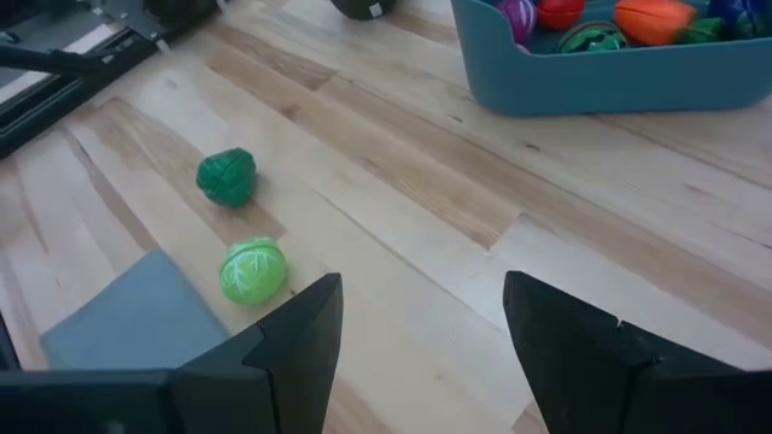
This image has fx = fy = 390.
Moving forward 10 cm along where it's aimed, does the hand stay short of the grey-blue slab at column 146, row 326?
[A] No [B] Yes
B
How far does the TCP still need to travel forward to reach the level of the light green toy at column 253, row 269?
[A] 16 cm [B] 9 cm
A
Camera-to-dark green broccoli-like toy at column 226, row 179 range?
[A] 50 cm [B] 34 cm
B
To line the hand up with the grey-blue slab at column 146, row 326, how far left or right, and how far up or down?
[A] right by 20 cm / down by 13 cm [B] left by 20 cm / up by 13 cm [C] left by 20 cm / down by 13 cm [D] right by 20 cm / up by 13 cm
C
Lateral shift needed to align the end effector with the dark green broccoli-like toy at column 226, row 179?
[A] left by 15 cm [B] right by 15 cm
A
